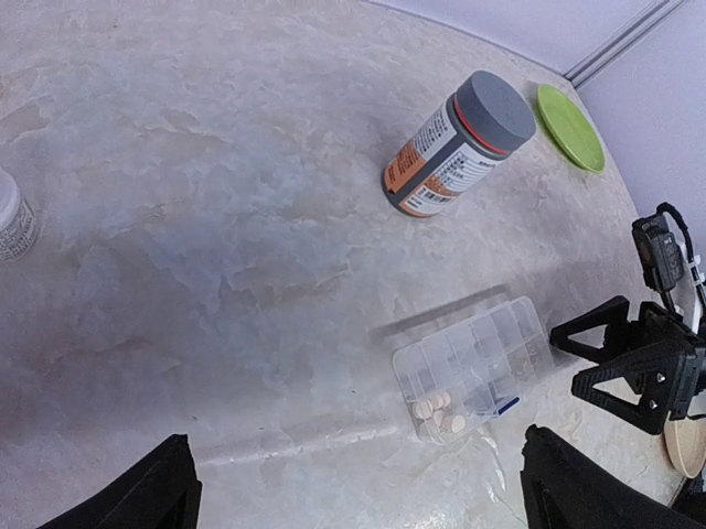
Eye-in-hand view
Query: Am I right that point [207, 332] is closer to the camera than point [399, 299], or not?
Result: Yes
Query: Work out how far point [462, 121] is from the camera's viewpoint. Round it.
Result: 20 centimeters
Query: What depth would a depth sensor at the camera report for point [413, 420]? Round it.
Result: 23 centimeters
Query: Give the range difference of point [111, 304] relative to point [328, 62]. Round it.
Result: -13 centimeters
